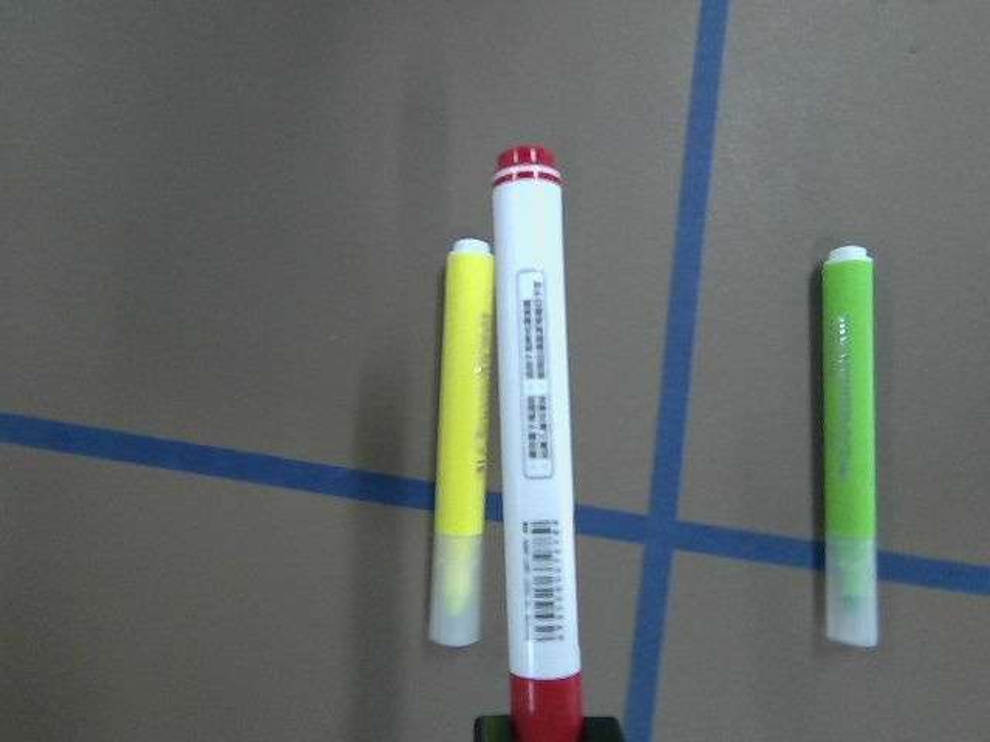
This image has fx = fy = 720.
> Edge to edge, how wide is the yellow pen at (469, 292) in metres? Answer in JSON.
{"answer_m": 0.016}
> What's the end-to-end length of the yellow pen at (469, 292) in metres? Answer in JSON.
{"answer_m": 0.132}
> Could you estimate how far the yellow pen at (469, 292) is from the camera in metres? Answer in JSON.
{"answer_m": 0.237}
